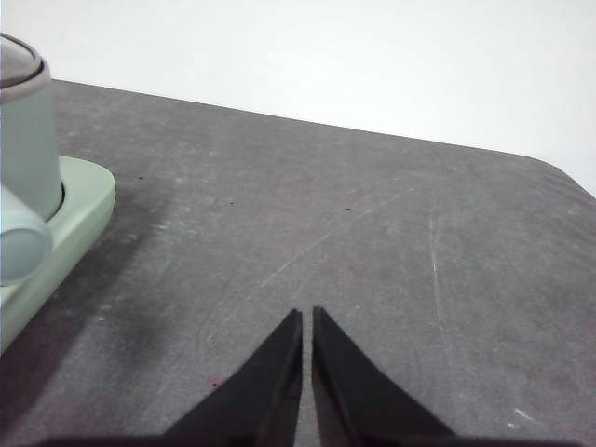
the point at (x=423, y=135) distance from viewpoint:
69.9 cm
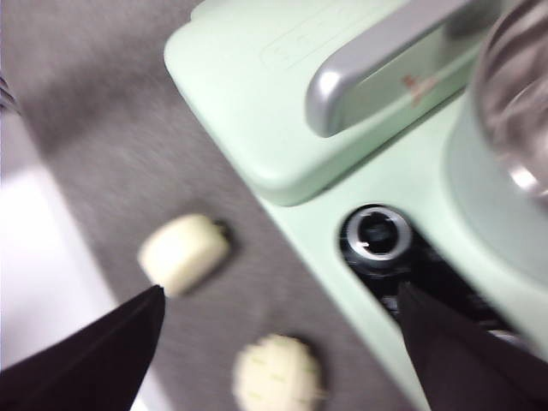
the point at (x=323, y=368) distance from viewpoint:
27.2 cm
